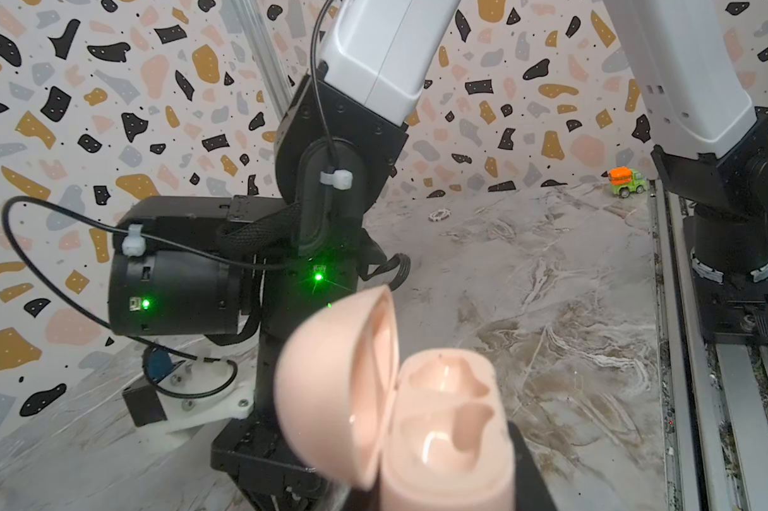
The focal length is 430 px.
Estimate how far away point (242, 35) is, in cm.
86.8
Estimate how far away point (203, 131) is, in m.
0.78
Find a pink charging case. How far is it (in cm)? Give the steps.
Location: (387, 412)
Opposite edges: (354, 486), (494, 373)
Size in pixels = √((494 − 354)² + (486 − 373)²) = 180 px
True size ≈ 3.0 cm
Distance from the camera = focal length × true size / size in pixels = 430 × 3.0 / 180 = 7.2 cm
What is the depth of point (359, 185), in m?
0.22
